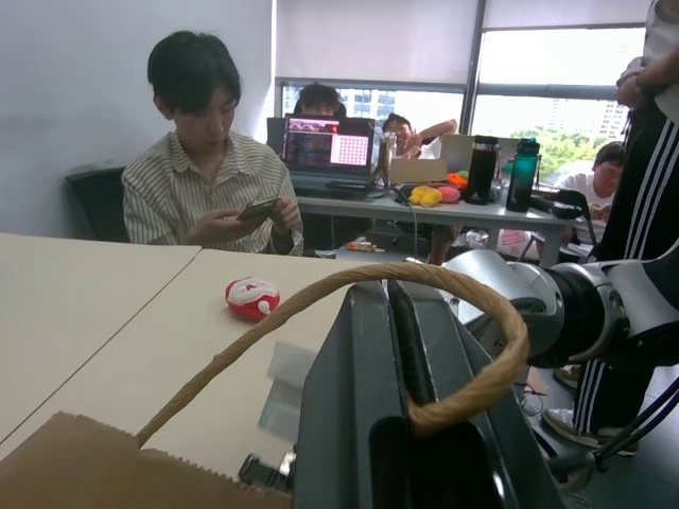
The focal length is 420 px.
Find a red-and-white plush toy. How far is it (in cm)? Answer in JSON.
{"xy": [253, 297], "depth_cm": 53.1}
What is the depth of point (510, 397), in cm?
6.1
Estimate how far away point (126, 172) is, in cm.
91.8
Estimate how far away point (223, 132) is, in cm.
90.1
